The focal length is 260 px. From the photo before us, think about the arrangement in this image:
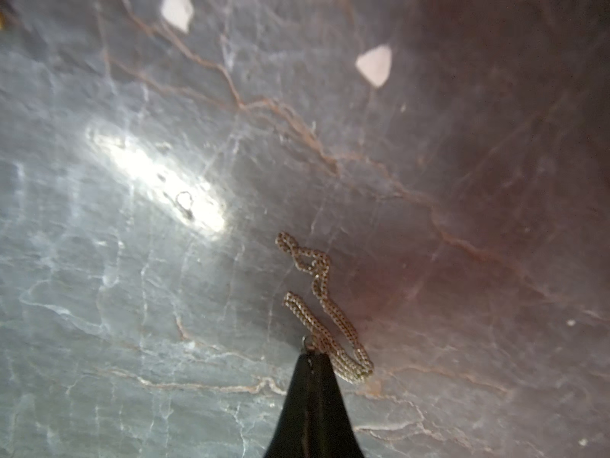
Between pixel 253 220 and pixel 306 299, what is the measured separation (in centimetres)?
3.4

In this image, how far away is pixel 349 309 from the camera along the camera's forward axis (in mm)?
96

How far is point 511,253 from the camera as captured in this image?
0.089m

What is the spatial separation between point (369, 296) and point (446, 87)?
6.6 centimetres

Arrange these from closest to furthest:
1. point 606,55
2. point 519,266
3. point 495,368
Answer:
point 606,55 < point 519,266 < point 495,368

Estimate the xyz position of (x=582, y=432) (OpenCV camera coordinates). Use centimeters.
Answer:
(15.2, 10.3, 13.7)

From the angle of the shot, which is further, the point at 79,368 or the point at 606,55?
the point at 79,368

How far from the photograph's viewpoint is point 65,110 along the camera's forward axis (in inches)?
2.62

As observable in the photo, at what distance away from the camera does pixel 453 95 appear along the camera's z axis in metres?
0.068

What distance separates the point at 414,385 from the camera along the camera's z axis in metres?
0.115

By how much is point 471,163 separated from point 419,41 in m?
0.036

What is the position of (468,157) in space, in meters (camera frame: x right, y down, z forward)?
(0.049, -0.020, 0.075)

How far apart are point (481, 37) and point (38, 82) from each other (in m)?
0.110

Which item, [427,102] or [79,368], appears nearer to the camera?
[427,102]

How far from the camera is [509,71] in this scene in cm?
6.6

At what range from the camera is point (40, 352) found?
0.321 ft

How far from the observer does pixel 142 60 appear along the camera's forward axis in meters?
0.063
